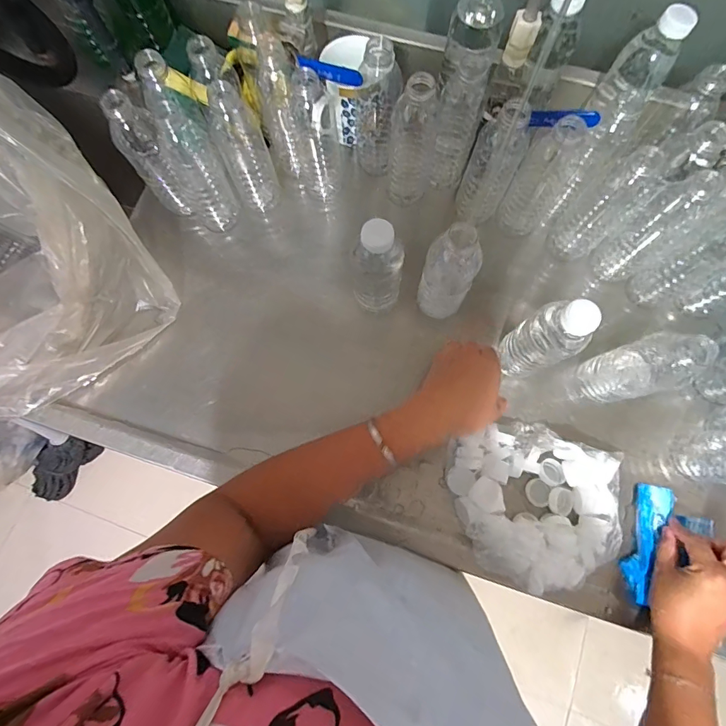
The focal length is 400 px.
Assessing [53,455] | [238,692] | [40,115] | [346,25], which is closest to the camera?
[238,692]

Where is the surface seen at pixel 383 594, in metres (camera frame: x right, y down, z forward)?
(0.015, 0.165, 0.286)

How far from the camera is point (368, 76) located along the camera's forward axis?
0.450m

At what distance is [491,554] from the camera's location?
0.441m

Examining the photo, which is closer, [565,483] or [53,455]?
[565,483]

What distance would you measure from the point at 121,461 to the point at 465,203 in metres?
1.474

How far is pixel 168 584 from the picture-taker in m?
0.237

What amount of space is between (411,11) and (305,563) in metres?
0.728

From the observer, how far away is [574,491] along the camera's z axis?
472mm

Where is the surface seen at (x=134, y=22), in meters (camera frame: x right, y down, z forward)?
(-0.313, -0.467, 0.552)

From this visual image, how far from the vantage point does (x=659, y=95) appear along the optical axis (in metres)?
0.471

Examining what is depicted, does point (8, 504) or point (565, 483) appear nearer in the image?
point (565, 483)

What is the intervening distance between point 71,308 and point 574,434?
2.023 feet

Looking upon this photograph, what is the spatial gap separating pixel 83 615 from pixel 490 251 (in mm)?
678

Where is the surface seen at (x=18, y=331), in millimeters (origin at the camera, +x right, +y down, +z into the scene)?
(-383, -36, 448)

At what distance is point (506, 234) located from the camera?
1.926ft

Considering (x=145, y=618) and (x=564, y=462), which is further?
(x=564, y=462)

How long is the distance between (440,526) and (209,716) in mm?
343

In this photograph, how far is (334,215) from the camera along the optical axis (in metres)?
0.631

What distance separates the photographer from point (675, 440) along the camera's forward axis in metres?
0.498

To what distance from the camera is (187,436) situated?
520mm

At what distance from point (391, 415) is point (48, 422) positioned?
454 millimetres

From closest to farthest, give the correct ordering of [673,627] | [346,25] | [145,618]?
[145,618]
[673,627]
[346,25]
